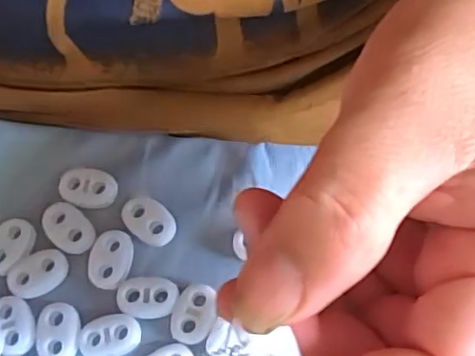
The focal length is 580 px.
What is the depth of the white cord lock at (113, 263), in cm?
21.4
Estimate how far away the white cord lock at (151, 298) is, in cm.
21.0
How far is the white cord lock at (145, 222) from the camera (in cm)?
22.0
